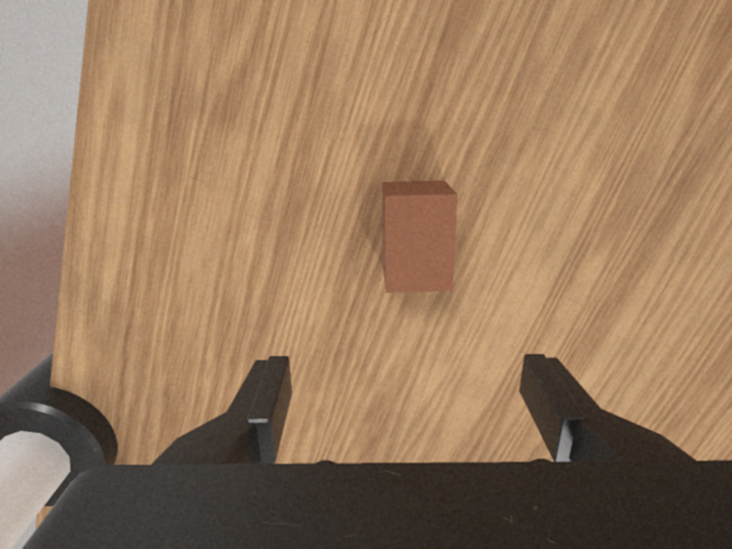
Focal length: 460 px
From the viewpoint of this photo, the block at (418, 236) is 23.0 cm away.
Measured point to point, the block at (418, 236) and the spot at pixel (684, 14) are 17.3 cm apart.
The camera is separated from the spot at pixel (459, 267) by 27.7 cm.
The depth of the spot at pixel (189, 265) is 27.5 cm.
Seen from the camera, the spot at pixel (684, 14) lies at a depth of 22.8 cm.
The camera is separated from the spot at pixel (470, 65) by 23.6 cm.
The camera sees the spot at pixel (546, 120) at a depth of 24.6 cm.
